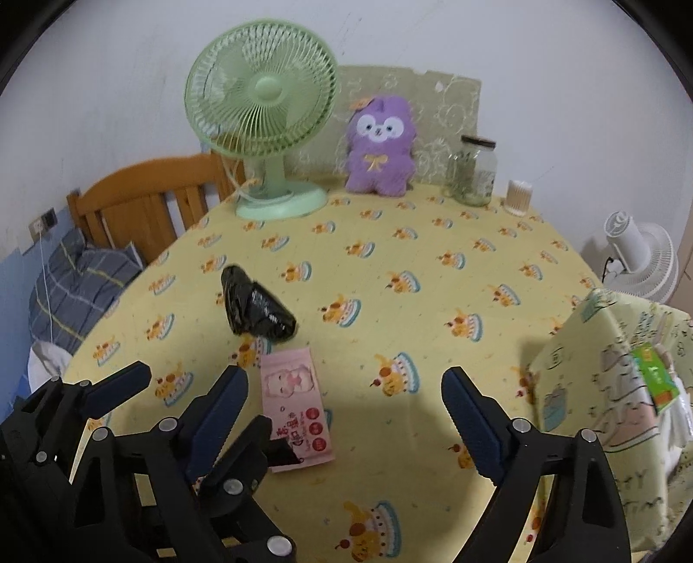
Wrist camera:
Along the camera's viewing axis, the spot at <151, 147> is 54 centimeters out.
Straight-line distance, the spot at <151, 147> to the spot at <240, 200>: 45 centimeters.
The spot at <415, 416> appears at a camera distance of 16 centimeters.
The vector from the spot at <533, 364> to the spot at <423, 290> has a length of 13 centimeters.
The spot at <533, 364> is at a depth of 17 centimeters.
